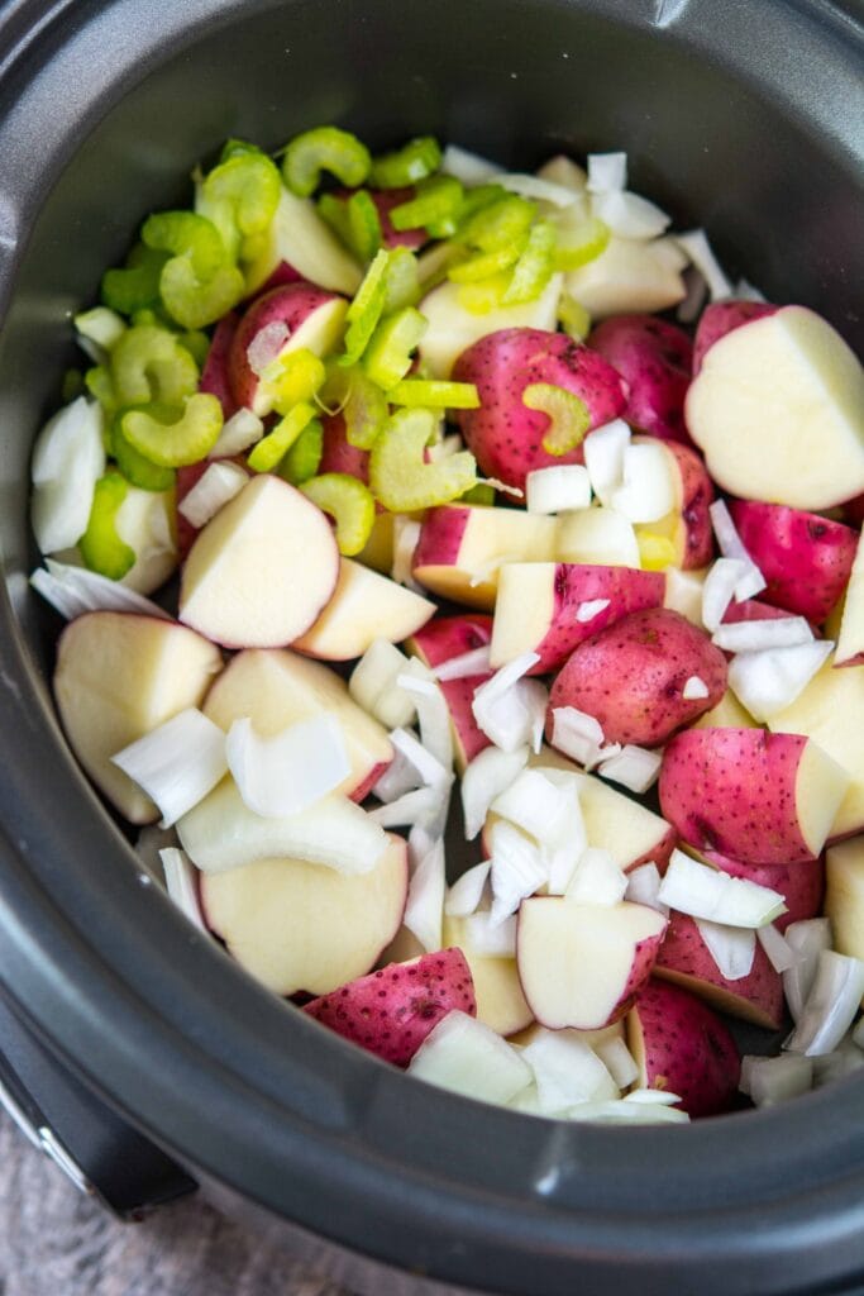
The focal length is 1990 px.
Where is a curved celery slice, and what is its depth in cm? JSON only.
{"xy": [366, 309], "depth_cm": 49.0}
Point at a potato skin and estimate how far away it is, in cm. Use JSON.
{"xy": [641, 677], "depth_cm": 47.6}
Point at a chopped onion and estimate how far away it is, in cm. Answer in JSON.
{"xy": [89, 592], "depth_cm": 48.2}
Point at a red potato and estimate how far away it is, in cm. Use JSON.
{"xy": [306, 919], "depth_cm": 46.5}
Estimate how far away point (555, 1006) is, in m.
0.462
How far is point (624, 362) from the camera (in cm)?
52.2
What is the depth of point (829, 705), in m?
0.488
